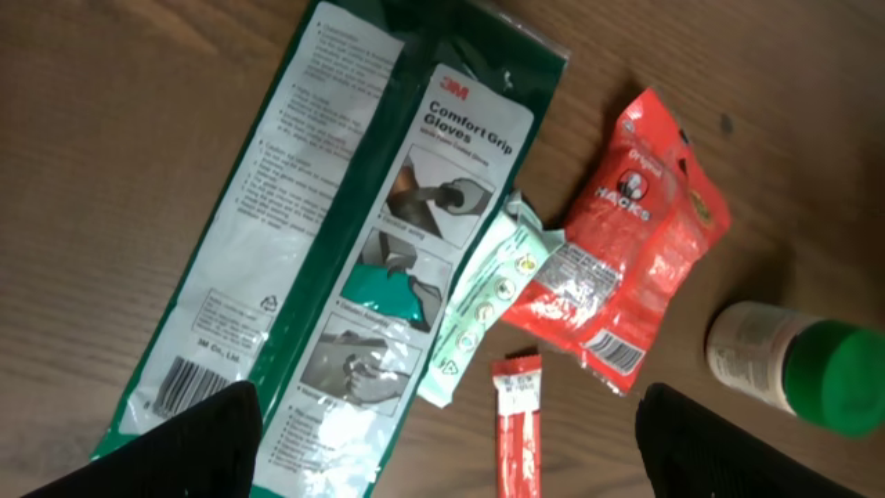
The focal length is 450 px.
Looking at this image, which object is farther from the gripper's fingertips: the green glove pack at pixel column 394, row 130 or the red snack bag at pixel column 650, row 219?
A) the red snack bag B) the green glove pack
A)
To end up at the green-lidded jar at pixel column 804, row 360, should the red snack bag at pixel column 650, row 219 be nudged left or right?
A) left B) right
B)
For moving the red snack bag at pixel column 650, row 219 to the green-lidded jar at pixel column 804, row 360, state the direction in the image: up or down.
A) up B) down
B)
